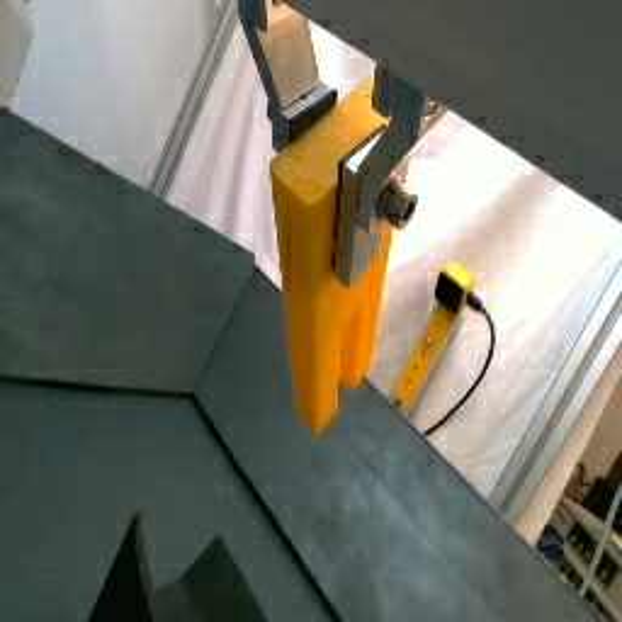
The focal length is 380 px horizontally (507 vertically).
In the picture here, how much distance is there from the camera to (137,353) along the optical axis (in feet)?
1.567

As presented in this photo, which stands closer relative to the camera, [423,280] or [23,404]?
[23,404]

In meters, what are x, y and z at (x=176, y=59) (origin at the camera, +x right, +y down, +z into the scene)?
(-0.346, -0.517, 1.023)

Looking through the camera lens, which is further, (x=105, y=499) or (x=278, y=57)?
(x=105, y=499)

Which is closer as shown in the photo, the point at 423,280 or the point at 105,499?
the point at 105,499

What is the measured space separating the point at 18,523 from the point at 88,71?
860 millimetres

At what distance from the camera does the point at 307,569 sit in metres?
0.417

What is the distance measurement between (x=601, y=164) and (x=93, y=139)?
1.079 m

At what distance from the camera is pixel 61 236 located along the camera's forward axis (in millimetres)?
417

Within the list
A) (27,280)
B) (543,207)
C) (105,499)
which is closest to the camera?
(105,499)

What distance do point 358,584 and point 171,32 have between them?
1.054m

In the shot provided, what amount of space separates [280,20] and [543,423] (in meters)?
0.535

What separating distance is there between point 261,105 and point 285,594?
2.606 ft

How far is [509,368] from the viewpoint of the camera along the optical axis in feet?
1.801

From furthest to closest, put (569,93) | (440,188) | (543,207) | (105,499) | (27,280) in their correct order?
(440,188) → (543,207) → (27,280) → (105,499) → (569,93)

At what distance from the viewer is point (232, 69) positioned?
0.992 metres

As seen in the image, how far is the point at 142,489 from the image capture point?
370 millimetres

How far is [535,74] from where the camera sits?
0.062 meters

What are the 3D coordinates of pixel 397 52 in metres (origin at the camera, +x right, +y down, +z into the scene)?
(0.020, -0.041, 0.079)

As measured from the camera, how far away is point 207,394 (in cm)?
54.4

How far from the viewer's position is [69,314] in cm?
41.4

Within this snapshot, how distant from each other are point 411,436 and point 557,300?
257 millimetres

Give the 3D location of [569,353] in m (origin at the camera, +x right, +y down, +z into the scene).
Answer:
(0.357, 0.040, 0.505)
